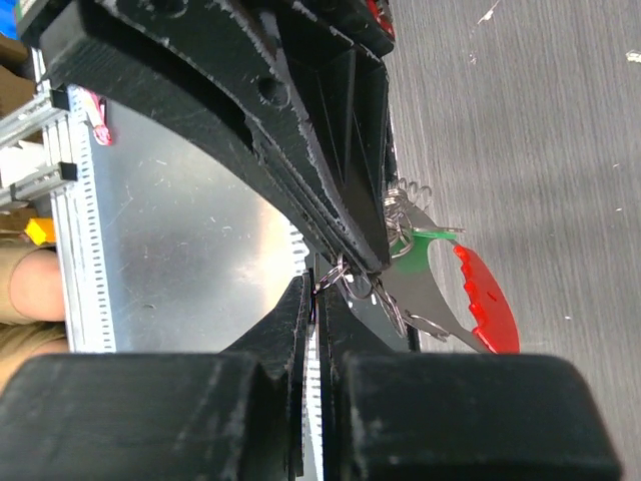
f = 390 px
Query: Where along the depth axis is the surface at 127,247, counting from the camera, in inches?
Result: 22.7
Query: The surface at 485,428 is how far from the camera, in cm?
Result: 3.1
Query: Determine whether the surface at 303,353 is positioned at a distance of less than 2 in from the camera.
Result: no
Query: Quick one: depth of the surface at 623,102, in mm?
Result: 300
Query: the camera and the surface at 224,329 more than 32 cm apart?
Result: yes
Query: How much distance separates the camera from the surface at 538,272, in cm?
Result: 33.3
